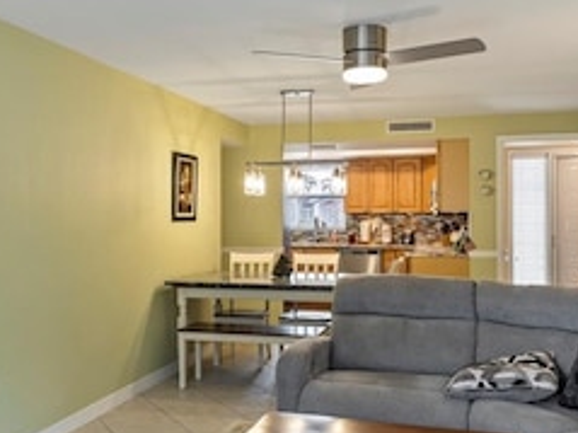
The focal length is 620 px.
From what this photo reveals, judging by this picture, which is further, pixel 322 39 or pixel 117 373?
pixel 117 373

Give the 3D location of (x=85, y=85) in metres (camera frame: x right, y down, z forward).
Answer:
(-1.31, -0.83, 4.02)

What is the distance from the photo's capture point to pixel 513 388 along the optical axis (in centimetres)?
287

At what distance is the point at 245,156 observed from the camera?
6997mm

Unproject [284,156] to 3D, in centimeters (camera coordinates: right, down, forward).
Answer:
(-6, -67, 705)

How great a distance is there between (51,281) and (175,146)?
6.30 ft

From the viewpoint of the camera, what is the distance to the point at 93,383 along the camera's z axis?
13.3ft

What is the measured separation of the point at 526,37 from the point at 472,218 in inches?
124

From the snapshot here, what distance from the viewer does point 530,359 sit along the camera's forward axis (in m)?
2.99

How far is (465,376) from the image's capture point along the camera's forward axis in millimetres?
2992

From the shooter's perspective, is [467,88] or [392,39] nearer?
[392,39]

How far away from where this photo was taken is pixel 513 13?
3.27 meters

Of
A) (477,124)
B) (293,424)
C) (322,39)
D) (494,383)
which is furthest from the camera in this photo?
(477,124)

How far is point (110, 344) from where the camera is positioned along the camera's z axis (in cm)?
426

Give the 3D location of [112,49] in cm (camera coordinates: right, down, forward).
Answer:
(-110, -103, 388)

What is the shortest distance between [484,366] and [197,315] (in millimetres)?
3191

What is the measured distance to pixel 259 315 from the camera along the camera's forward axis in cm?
562

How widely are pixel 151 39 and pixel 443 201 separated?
4.44 metres

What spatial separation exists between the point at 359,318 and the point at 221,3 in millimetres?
1871

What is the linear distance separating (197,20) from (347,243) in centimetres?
586

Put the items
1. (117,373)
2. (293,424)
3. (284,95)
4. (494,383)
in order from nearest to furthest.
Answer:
1. (293,424)
2. (494,383)
3. (117,373)
4. (284,95)

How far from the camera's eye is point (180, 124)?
533 centimetres

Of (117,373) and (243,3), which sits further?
(117,373)
